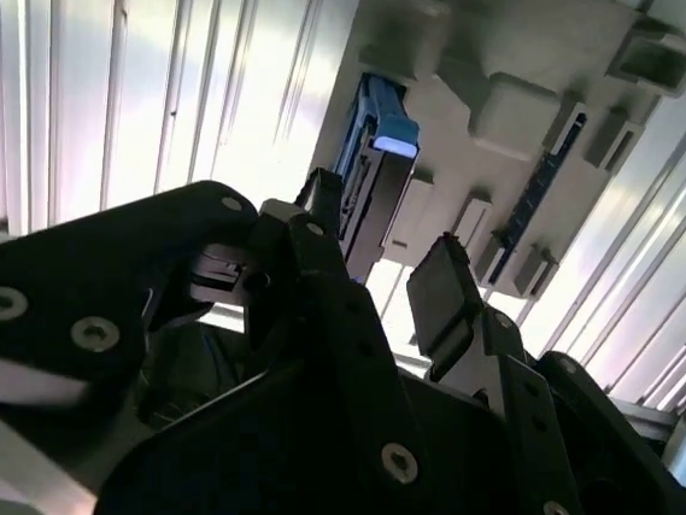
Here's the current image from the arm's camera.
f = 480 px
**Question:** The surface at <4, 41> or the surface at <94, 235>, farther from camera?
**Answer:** surface at <4, 41>

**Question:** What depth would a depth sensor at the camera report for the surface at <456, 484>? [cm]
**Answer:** 7.1

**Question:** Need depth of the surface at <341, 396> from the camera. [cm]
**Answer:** 7.0

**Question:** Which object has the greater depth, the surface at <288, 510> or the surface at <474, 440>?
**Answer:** surface at <474, 440>

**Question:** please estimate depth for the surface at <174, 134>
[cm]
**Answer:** 35.1

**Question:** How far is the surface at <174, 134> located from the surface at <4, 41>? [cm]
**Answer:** 12.2

